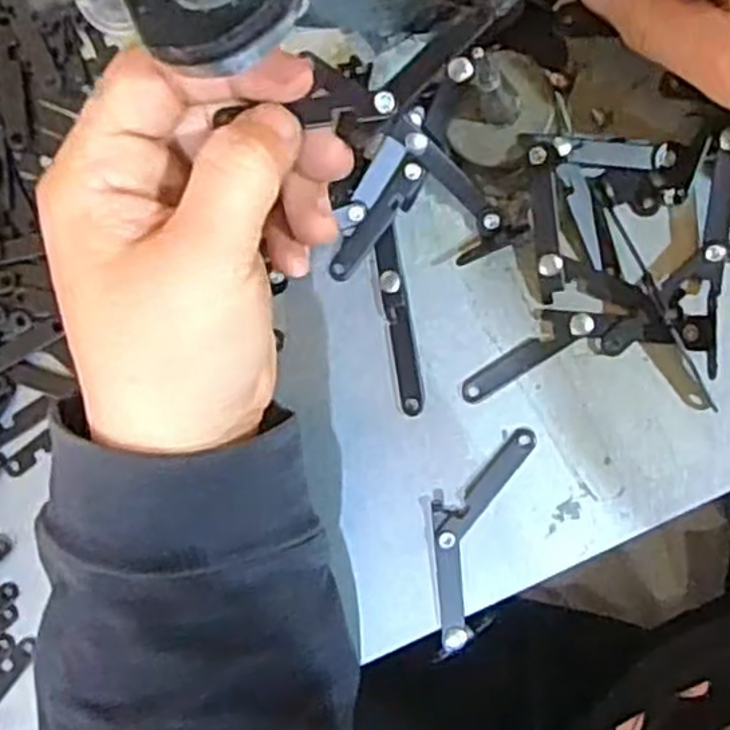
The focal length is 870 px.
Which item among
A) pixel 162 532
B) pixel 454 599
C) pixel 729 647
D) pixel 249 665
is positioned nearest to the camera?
pixel 162 532

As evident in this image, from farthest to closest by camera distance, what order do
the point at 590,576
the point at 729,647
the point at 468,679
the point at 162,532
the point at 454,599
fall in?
1. the point at 590,576
2. the point at 468,679
3. the point at 729,647
4. the point at 454,599
5. the point at 162,532

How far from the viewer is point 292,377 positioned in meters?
0.329

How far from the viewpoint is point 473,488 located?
31.1cm

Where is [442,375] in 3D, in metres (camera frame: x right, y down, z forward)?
(0.029, 0.004, 0.313)

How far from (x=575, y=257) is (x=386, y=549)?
12.6 cm

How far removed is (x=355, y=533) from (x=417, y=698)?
0.687 ft

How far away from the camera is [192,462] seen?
0.253 m

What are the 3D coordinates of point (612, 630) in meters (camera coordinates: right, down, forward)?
(0.145, 0.155, 0.489)

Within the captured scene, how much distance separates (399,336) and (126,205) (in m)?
0.113

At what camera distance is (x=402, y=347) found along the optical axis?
316 millimetres

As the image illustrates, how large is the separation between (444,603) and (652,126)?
0.184 metres

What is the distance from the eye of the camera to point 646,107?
29.2 centimetres

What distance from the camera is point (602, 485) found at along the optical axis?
298 mm

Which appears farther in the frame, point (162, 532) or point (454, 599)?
point (454, 599)

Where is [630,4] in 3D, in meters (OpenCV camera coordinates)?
(0.077, -0.104, 0.248)

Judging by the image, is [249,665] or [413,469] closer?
[249,665]

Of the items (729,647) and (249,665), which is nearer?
(249,665)

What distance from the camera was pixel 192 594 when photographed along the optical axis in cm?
25.8

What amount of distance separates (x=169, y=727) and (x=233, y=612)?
4.0 centimetres

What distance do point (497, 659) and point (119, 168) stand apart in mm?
366

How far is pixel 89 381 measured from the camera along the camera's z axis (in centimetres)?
24.8

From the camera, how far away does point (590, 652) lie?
1.602ft
